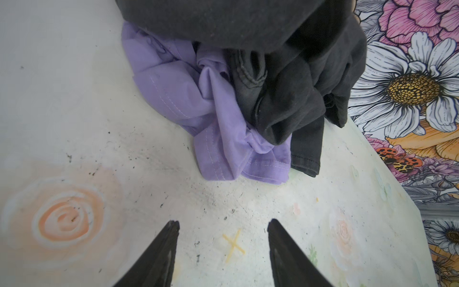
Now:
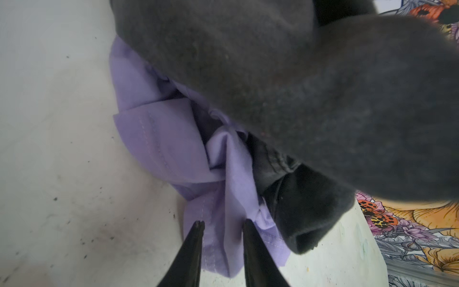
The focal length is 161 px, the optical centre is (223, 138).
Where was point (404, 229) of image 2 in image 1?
[431, 168]
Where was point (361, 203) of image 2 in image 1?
[379, 151]
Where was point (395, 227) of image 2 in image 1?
[420, 168]
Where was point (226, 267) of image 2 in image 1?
[231, 173]
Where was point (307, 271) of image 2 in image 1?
[316, 200]
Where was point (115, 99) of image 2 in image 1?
[131, 70]
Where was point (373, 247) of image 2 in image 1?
[398, 192]
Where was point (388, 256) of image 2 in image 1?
[420, 201]
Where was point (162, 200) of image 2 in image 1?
[177, 137]
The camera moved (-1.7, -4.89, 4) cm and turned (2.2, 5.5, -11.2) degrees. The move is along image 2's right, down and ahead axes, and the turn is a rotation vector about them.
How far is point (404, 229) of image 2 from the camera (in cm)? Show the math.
In image 1: (431, 168)
Lens distortion: small, but non-square pixels can throw off triangulation
Depth: about 54.9 cm
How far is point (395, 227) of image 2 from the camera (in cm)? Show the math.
In image 1: (420, 168)
Lens distortion: small, but non-square pixels can throw off triangulation
Depth: about 56.4 cm
